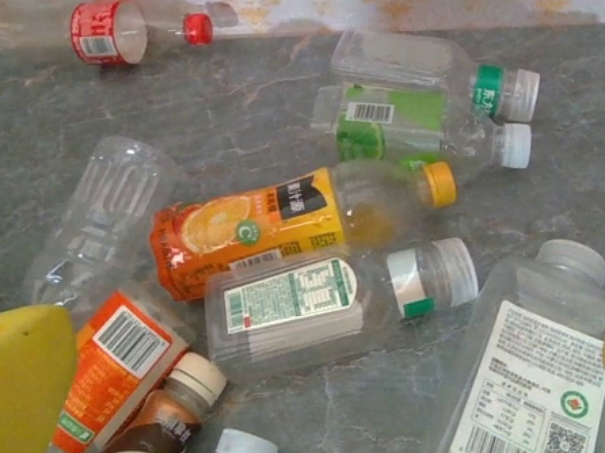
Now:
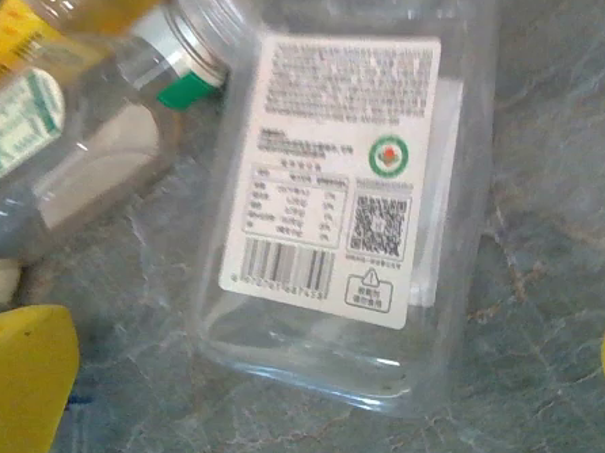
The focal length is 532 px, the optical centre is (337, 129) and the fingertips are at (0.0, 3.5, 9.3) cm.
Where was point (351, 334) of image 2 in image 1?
out of view
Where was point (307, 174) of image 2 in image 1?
[517, 396]
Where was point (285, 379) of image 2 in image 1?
out of view
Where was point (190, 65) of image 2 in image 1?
[432, 294]
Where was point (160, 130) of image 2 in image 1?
[385, 326]
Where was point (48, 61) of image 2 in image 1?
[346, 257]
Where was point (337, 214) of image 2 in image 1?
[535, 429]
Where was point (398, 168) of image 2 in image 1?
[580, 414]
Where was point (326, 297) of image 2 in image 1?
out of view
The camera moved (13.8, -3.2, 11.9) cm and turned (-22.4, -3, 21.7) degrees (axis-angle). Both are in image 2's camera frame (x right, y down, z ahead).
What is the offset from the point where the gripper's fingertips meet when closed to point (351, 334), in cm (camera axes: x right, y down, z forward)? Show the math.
Match in image 1: out of view, so can't triangulate
Depth by eye ≈ 14.8 cm
Right of the camera = (x - centre x) * depth / focal length = (351 - 337) * 14.8 / 532 = 0.4 cm
Down from the camera = (y - centre y) * depth / focal length = (334 - 129) * 14.8 / 532 = 5.7 cm
From the fingertips = (right, down, depth) - fingertips = (0.4, 5.7, 14.8) - (0.0, 3.5, 9.3) = (0.4, 2.2, 5.5) cm
Would closing now pinch that exact spot? no
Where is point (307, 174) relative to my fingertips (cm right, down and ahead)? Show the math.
Match in image 1: (517, 396)
Lens distortion: small
With the camera's turn undone = (517, 396) rotated by (22.4, 3, -21.7) degrees = (576, 94)
Shift in x = 576 - 307 = 269 px
Pixels from centre = 576 - 337 = 239 px
Depth = (focal length * move right - pixels from centre * move ahead) / shift = (532 * 13.8 - 239 * 11.9) / 269 = (7341.6 - 2844.1) / 269 = 4497.5 / 269 = 16.7 cm
Right of the camera = (x - centre x) * depth / focal length = (307 - 337) * 16.7 / 532 = -0.9 cm
Down from the camera = (y - centre y) * depth / focal length = (174 - 129) * 16.7 / 532 = 1.4 cm
From the fingertips = (right, down, depth) - fingertips = (-0.9, 1.4, 16.7) - (0.0, 3.5, 9.3) = (-0.9, -2.1, 7.4) cm
Would closing now pinch that exact spot? no
